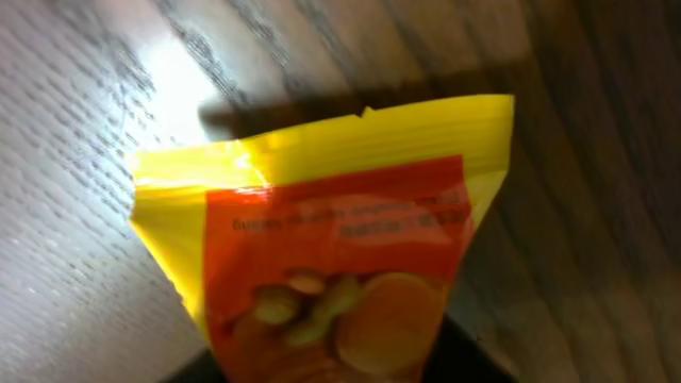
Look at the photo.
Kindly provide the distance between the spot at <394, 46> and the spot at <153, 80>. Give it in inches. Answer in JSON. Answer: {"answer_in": 1.9}
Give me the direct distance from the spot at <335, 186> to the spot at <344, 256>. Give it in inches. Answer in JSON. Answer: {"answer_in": 0.5}
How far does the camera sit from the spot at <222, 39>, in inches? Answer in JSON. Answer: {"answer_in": 2.6}
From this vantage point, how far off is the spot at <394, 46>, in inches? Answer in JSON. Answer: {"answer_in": 2.6}
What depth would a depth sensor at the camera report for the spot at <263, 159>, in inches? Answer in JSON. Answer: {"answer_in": 2.7}
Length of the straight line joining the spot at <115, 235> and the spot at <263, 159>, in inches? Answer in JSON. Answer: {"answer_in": 2.0}
